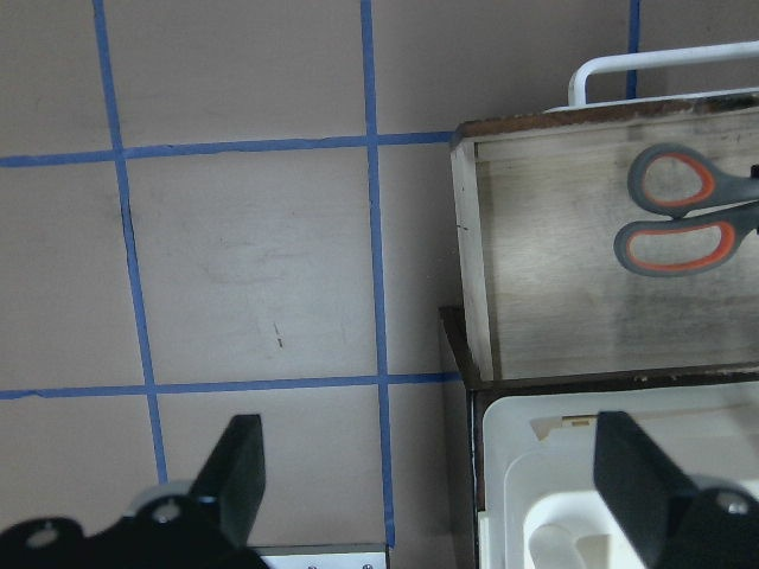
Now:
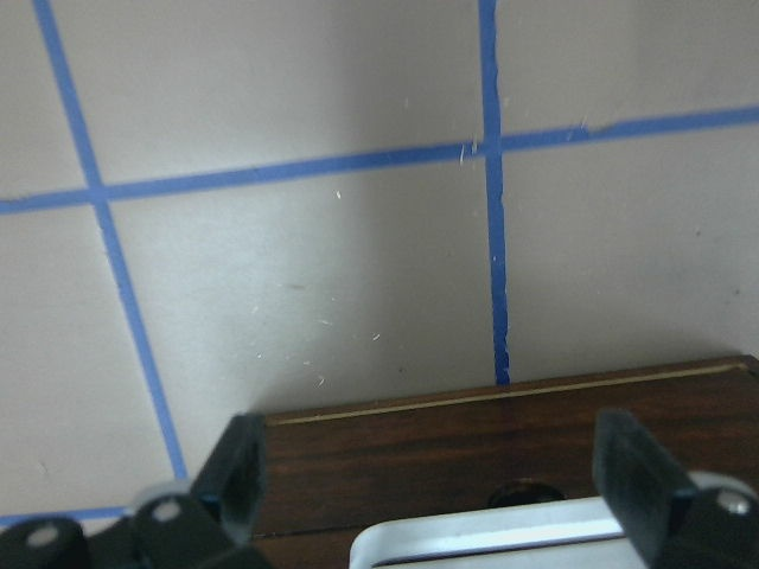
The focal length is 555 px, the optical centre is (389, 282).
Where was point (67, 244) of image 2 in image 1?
[343, 172]
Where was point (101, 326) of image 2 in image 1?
[352, 233]
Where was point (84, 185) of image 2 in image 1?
[365, 133]
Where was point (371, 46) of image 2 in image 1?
[562, 59]
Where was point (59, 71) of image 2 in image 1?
[367, 60]
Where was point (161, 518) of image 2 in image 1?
on the gripper
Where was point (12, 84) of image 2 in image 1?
[335, 65]
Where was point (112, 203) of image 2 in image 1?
[380, 146]
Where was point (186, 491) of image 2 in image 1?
on the gripper
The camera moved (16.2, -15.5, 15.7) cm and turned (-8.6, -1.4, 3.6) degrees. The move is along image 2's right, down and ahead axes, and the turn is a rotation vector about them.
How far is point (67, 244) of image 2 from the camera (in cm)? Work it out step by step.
Same point in image 1: (343, 172)
Lens distortion: small
Corrected for the turn = (343, 172) rotated by (8.6, 1.4, -3.6) degrees = (345, 85)
Disparity in x = 345 - 67 = 278 px
Pixels from centre = 345 - 389 = -44 px
Depth = (focal length * move right - pixels from centre * move ahead) / disparity = (555 * 16.2 - (-44) * 15.7) / 278 = (8991 - (-690.8)) / 278 = 9681.8 / 278 = 34.8 cm
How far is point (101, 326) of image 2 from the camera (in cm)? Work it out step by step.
Same point in image 1: (352, 233)
Lens distortion: small
Corrected for the turn = (352, 233) rotated by (8.6, 1.4, -3.6) degrees = (359, 150)
Disparity in x = 359 - 101 = 258 px
Pixels from centre = 359 - 389 = -30 px
Depth = (focal length * move right - pixels from centre * move ahead) / disparity = (555 * 16.2 - (-30) * 15.7) / 258 = (8991 - (-471)) / 258 = 9462 / 258 = 36.7 cm
